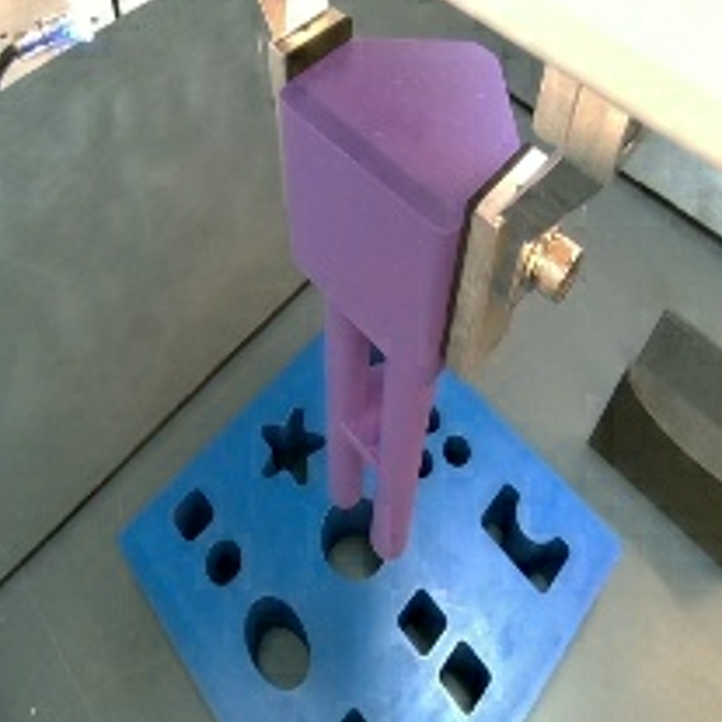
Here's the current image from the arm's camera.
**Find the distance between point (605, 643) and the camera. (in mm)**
About 357 millimeters

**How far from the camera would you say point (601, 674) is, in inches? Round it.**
About 14 inches

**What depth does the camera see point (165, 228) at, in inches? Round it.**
About 16 inches

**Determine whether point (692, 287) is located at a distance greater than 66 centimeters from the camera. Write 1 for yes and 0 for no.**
0

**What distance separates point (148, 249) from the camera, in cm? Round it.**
About 40 centimeters

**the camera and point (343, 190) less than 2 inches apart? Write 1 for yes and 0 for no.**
0

